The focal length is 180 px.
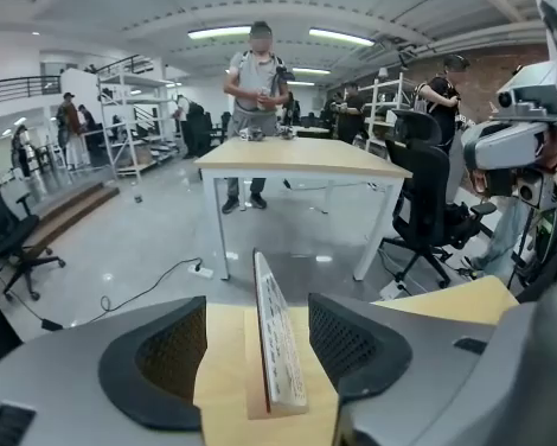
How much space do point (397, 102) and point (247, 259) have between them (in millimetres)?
3779

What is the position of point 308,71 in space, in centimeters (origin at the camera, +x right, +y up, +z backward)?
(107.1, 475.0, -459.7)

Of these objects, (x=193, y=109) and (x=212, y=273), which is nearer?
(x=212, y=273)

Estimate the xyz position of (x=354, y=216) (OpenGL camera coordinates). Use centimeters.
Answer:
(84.0, 6.5, -191.2)

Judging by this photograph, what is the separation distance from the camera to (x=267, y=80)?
121.7cm

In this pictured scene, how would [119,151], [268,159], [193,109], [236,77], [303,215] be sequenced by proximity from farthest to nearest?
[119,151] → [193,109] → [303,215] → [236,77] → [268,159]

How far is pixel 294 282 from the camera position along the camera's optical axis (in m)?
1.145

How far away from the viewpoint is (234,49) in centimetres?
326.3

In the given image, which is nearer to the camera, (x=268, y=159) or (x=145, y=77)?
(x=268, y=159)

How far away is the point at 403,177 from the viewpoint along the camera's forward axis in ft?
2.410

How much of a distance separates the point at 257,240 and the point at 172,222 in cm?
87.4

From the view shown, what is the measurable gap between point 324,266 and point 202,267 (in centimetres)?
86.9

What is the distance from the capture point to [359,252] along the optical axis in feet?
4.698

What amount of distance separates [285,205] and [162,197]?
1540 millimetres

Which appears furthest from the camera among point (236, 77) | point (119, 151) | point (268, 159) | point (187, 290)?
point (119, 151)

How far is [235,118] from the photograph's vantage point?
4.597 ft

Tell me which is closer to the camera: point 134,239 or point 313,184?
point 134,239

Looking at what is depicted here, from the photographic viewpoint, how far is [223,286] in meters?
1.062

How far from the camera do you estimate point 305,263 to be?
4.244 feet

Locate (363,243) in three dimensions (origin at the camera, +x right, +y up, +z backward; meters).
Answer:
(0.747, -0.187, -1.524)

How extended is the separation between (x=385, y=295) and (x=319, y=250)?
58.1 centimetres

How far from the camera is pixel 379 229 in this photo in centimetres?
93.4

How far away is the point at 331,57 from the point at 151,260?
605.7 centimetres
